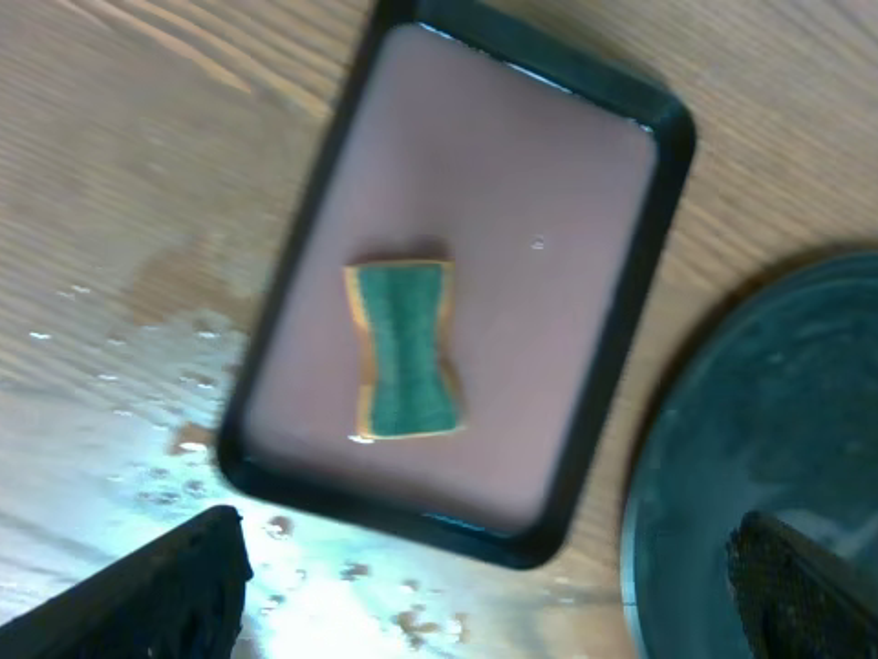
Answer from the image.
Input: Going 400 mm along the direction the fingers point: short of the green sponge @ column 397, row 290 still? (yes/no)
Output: No.
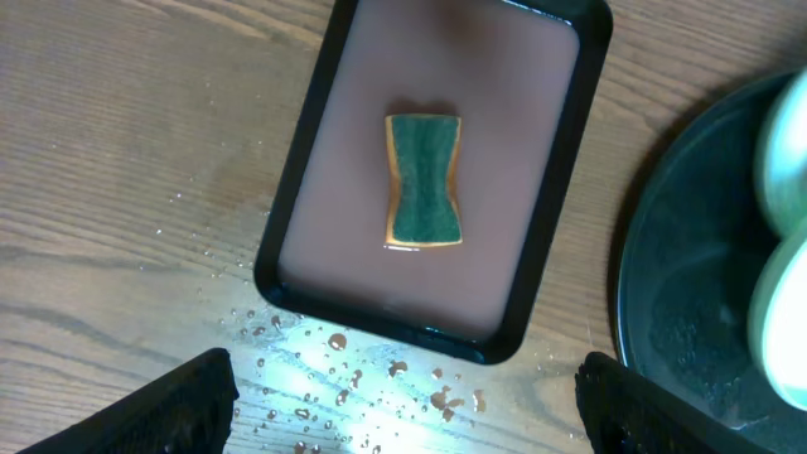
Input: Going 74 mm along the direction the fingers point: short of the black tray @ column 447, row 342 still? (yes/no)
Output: Yes.
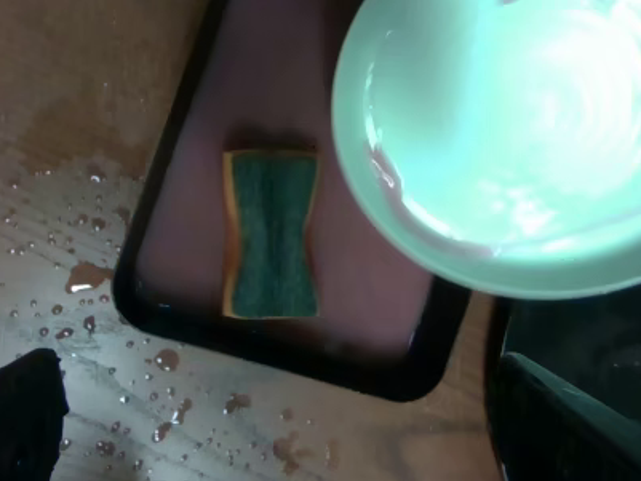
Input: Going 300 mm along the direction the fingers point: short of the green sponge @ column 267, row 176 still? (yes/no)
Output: No.
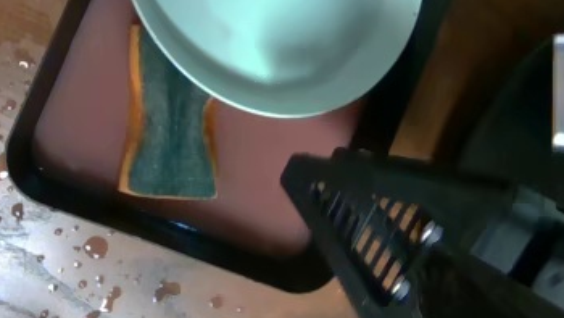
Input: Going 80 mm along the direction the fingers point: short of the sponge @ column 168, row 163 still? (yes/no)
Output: Yes.
